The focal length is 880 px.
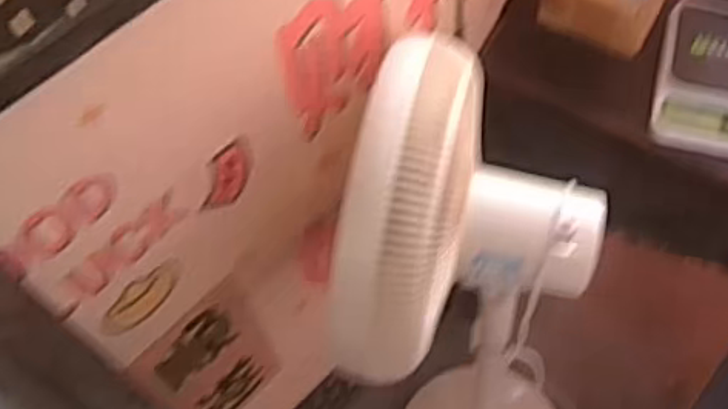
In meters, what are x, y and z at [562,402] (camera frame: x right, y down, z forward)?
(0.420, 0.418, 1.807)

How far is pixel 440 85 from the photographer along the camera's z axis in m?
0.737

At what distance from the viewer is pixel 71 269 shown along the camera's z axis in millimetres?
725

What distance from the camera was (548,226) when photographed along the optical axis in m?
0.805

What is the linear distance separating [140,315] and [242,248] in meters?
0.119

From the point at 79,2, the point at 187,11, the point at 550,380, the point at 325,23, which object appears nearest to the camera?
the point at 79,2

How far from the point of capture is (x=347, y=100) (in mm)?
870

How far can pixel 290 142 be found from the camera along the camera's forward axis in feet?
2.794

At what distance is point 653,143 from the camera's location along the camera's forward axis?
986mm

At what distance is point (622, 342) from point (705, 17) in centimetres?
102.8

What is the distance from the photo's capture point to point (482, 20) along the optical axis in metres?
1.048

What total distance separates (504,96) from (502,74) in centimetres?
2.8

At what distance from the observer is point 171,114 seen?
26.91 inches

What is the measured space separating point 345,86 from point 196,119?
18.8 cm

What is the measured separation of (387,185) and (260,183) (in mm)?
192

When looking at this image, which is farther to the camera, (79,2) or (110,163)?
(110,163)

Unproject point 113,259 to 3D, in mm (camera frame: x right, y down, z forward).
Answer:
(-204, 46, 760)

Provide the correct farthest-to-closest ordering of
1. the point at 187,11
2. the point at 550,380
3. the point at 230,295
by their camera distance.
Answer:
the point at 550,380
the point at 230,295
the point at 187,11

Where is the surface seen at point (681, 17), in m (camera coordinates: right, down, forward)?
(0.382, -0.226, 1.019)

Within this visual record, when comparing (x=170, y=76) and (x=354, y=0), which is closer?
(x=170, y=76)

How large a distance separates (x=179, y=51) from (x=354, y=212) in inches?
7.00

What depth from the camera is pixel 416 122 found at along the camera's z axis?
0.715m
